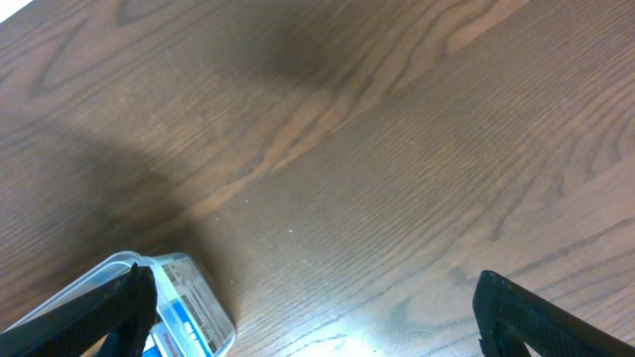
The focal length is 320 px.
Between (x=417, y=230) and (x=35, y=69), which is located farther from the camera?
(x=35, y=69)

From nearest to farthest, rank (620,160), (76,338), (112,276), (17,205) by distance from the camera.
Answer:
1. (76,338)
2. (112,276)
3. (620,160)
4. (17,205)

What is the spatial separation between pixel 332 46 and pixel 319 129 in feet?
0.305

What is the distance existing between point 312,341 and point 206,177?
0.668 feet

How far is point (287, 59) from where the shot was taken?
35.2 centimetres

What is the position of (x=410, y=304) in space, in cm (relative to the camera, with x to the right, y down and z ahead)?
(9.4, 12.6, 31.6)

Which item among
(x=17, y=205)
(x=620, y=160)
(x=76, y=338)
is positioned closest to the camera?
(x=76, y=338)

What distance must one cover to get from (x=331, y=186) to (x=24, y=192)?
0.358 metres

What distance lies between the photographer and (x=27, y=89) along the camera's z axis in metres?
0.383

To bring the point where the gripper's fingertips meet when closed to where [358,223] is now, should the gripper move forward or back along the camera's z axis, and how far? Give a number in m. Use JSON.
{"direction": "forward", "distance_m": 0.234}

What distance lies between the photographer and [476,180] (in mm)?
320

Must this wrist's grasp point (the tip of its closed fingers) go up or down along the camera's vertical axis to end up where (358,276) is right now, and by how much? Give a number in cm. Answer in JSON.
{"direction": "down", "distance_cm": 6.5}

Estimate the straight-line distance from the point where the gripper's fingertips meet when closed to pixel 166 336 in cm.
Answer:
23.9

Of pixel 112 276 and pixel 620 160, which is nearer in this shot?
pixel 112 276

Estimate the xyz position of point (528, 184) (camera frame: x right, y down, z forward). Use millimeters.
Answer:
(210, 8, 314)

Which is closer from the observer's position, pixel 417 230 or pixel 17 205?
pixel 417 230

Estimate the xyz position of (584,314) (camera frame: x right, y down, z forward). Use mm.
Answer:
(253, 129, 299)

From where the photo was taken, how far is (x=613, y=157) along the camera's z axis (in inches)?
12.13

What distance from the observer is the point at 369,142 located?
33.5 cm

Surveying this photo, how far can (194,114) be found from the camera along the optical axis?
0.358 meters

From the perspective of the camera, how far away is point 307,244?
0.332m

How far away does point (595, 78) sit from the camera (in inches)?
12.46

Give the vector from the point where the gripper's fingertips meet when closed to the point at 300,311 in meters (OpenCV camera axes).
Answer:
(-0.014, 0.102, 0.232)

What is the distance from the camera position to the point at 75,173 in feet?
1.205

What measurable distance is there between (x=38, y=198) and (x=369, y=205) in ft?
1.241

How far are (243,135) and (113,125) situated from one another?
156 millimetres

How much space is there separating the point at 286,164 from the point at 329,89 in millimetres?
92
